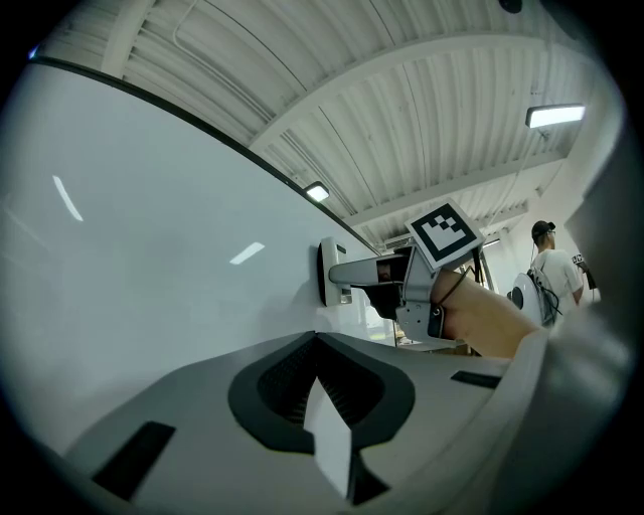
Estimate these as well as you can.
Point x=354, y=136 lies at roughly 48.5 inches from the camera.
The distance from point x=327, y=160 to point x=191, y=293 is 68.2 inches.
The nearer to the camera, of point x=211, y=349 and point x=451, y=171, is point x=211, y=349.
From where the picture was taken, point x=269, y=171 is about 9.6 inches away.
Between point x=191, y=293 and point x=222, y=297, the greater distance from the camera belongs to point x=222, y=297.
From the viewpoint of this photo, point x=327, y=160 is 58.8 inches away.
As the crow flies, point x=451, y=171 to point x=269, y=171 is 96.2 inches.
